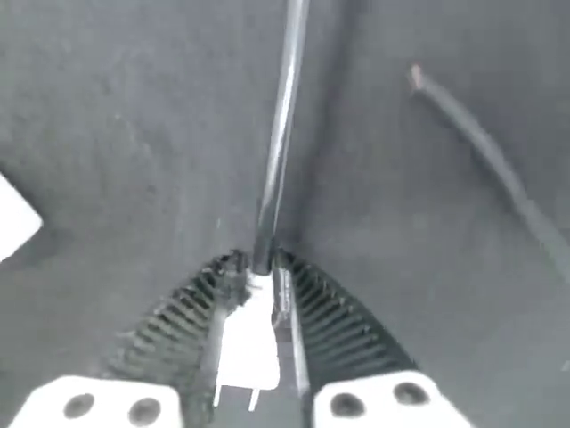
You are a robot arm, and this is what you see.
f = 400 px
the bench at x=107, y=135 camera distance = 13.2 cm
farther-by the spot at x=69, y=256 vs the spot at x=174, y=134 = 2.6 cm
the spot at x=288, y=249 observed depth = 15.1 cm
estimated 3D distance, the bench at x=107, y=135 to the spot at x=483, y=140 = 12.1 cm
